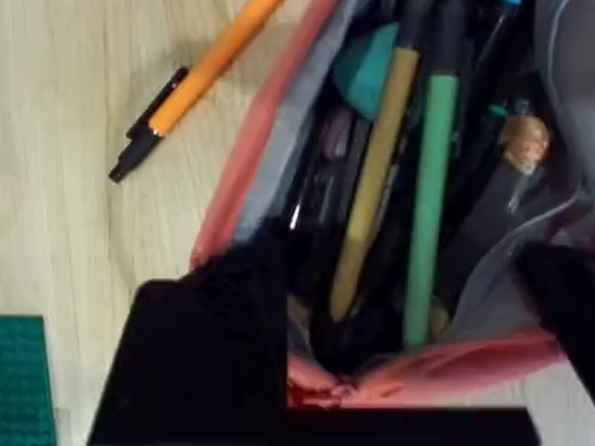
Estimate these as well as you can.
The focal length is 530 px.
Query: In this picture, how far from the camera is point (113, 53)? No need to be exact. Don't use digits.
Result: twenty-five centimetres
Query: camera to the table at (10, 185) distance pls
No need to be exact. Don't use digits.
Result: twenty-seven centimetres
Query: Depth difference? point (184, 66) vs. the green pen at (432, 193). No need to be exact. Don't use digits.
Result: four centimetres
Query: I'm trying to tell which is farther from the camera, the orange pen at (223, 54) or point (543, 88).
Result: the orange pen at (223, 54)
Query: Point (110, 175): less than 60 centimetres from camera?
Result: yes
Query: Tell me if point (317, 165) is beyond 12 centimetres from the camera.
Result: yes
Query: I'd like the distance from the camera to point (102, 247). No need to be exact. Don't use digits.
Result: twenty-seven centimetres
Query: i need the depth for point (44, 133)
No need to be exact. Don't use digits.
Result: twenty-six centimetres
